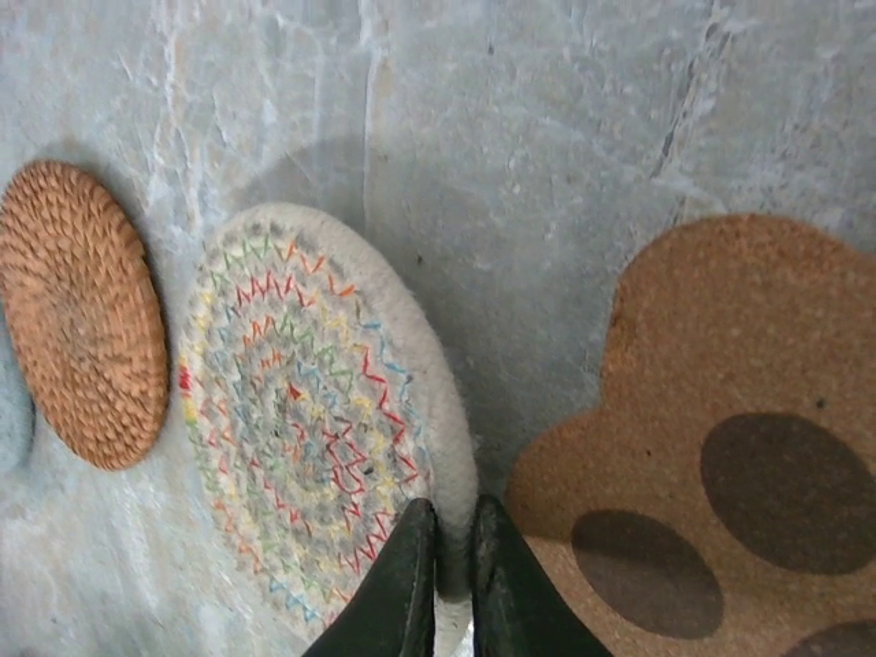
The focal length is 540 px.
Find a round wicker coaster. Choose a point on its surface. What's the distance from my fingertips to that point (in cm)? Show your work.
Where the fingertips would meet: pixel (454, 525), depth ≈ 9.5 cm
Round wicker coaster: pixel (84, 315), depth ≈ 17.7 cm
Forward = object depth - fingertip depth = 17.7 - 9.5 = 8.2 cm
Right of the fingertips ≈ -12.2 cm
Down from the fingertips ≈ -3.9 cm
Straight-line distance = √(forward² + right² + down²) = √(8.2² + (-12.2)² + (-3.9)²) = 15.2 cm
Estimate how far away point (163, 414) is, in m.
0.17
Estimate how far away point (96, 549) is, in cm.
22.0
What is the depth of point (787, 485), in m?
0.07
